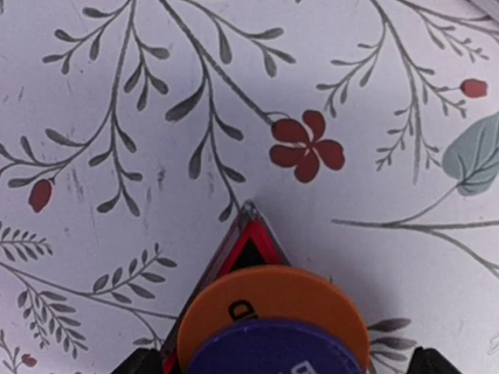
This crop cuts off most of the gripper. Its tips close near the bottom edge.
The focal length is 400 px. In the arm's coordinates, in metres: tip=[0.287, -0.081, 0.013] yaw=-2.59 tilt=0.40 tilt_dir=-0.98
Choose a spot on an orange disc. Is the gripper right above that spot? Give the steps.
Orange disc: at (268, 291)
Where the gripper would land: (285, 370)
Error right in the image ≈ -0.003 m
Error up in the image ≈ 0.027 m
Image right, in the arm's axes = (cos(yaw), sin(yaw)) = (cos(-2.59), sin(-2.59)) = (-0.852, -0.524)
Image up, in the arm's axes = (-sin(yaw), cos(yaw)) = (0.524, -0.852)
Move = error right · image right + error up · image up = -0.003 · (-0.852, -0.524) + 0.027 · (0.524, -0.852) = (0.017, -0.021) m
New position = tip + move = (0.287, -0.081) + (0.017, -0.021) = (0.304, -0.102) m
Distance to move = √(0.017² + (-0.021)²) = 0.027 m
Lined up (within 0.02 m)? 0.027 ≥ 0.02, so no
